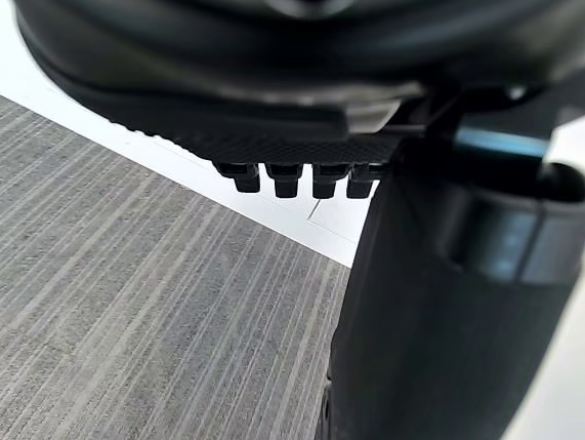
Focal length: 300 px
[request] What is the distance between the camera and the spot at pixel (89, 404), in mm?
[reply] 493 millimetres
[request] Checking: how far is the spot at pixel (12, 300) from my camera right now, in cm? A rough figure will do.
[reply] 54 centimetres
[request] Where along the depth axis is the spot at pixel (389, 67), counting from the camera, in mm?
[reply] 50 millimetres
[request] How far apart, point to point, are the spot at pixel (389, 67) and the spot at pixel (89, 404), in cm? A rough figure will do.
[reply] 65 centimetres
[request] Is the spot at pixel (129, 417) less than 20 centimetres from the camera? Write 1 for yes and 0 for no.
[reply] 0
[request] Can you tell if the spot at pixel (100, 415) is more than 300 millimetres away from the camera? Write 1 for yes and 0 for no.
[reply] 1
